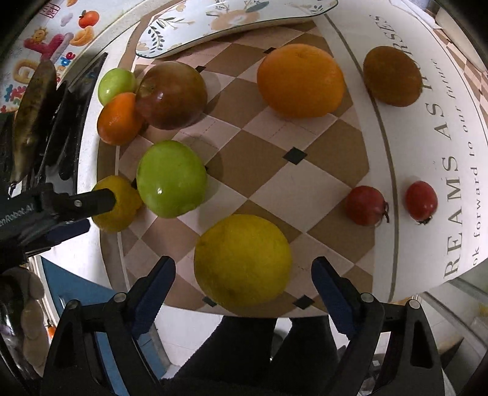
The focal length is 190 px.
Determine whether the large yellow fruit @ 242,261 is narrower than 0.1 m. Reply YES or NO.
YES.
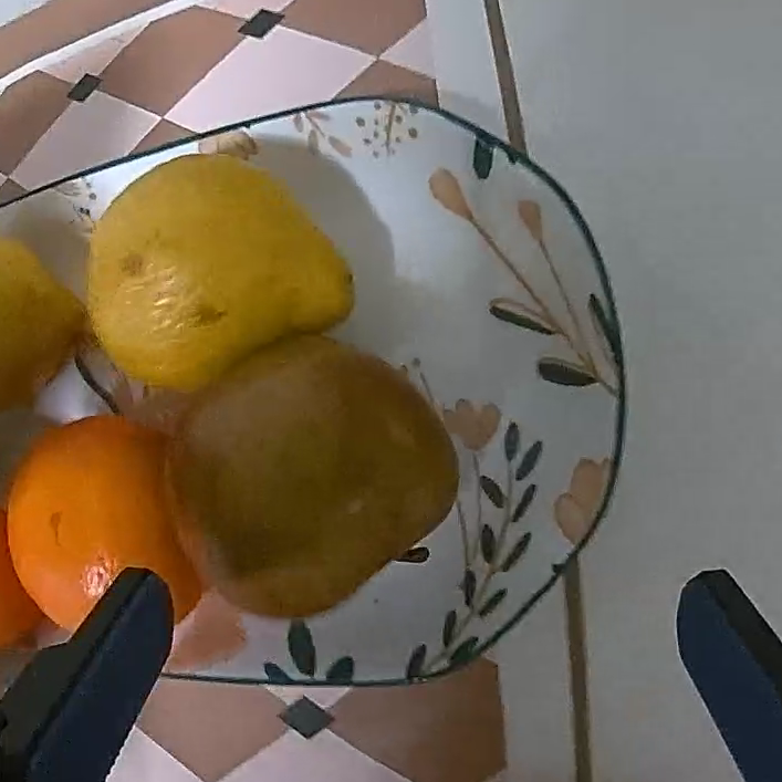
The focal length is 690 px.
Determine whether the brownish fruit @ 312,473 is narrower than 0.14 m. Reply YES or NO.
YES.
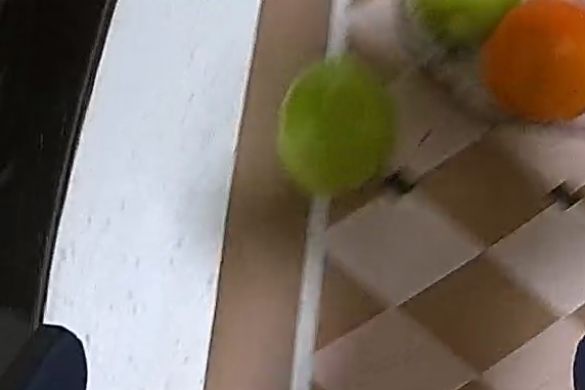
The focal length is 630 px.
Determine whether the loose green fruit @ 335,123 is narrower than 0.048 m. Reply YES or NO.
NO.
